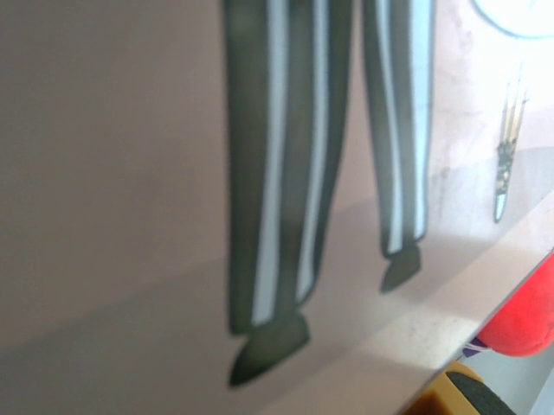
[request] What's the distance to pixel [512, 369] from the camera position? Tell me briefly.
[reply] Along the camera's viewing axis, pixel [512, 369] is 53.3 cm out.
[request] Camera distance of pixel [492, 360]? Tell me briefly.
[reply] Pixel [492, 360] has a depth from the camera of 52.1 cm.
[request] Please estimate how far pixel [492, 360] lies from pixel [385, 378]. Tell me briefly.
[reply] A string stretched from pixel [492, 360] to pixel [385, 378] would measure 60.5 cm.
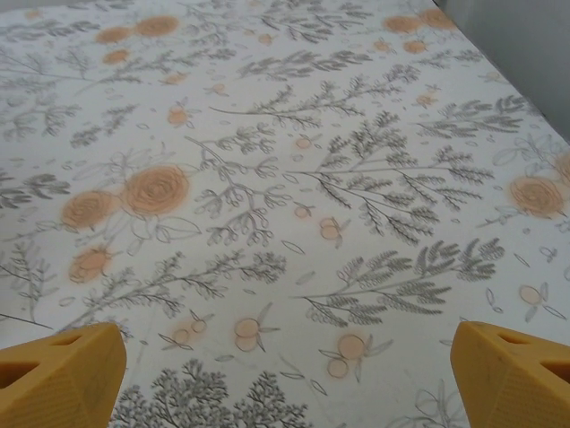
[request] What's the distance to pixel [84, 75] from the camera position? Tell me briefly.
[reply] Along the camera's viewing axis, pixel [84, 75] is 28.9 cm out.
[request] Camera distance of pixel [234, 109]? Tell me briefly.
[reply] Pixel [234, 109] has a depth from the camera of 25.6 cm.
[request] Please estimate how far pixel [365, 187] lies from pixel [153, 100]. Tell me briefly.
[reply] A string stretched from pixel [365, 187] to pixel [153, 100] would measure 17.2 cm.
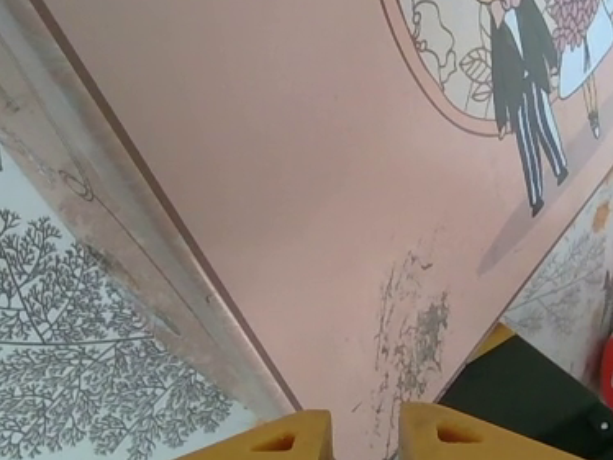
[request] What's the distance to pixel [579, 259] from the camera position? Tell me briefly.
[reply] Along the camera's viewing axis, pixel [579, 259] is 41.6 cm out.
[request] Camera distance of pixel [600, 225]? Tell me briefly.
[reply] Pixel [600, 225] has a depth from the camera of 42.6 cm.
[request] Please estimate how far pixel [600, 225] lies from pixel [266, 103]. Tell me briefly.
[reply] A string stretched from pixel [600, 225] to pixel [266, 103] would measure 37.8 cm.
